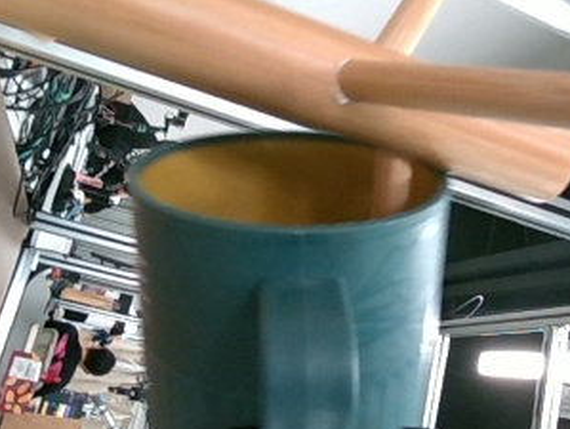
camera to the point at (203, 14) distance pls
[A] 35.4 cm
[B] 16.3 cm
[C] 24.1 cm
Answer: B
Camera-to-point at (23, 132) range?
[A] 139.9 cm
[B] 390.6 cm
[C] 233.8 cm
[D] 652.7 cm
Answer: A
What is the distance between the point at (548, 378) and the point at (244, 342), measured point to point?
[A] 255.5 cm
[B] 146.4 cm
Answer: B
Work out how far the point at (23, 42) is from the camera's viewpoint.
[A] 76.6 cm
[B] 125.0 cm
Answer: A
depth from camera for the point at (244, 342)
[A] 14.7 cm
[B] 21.4 cm
Answer: A
For the point at (323, 281) and the point at (548, 378), whose distance to the camera is larger?
[A] the point at (548, 378)
[B] the point at (323, 281)
Answer: A
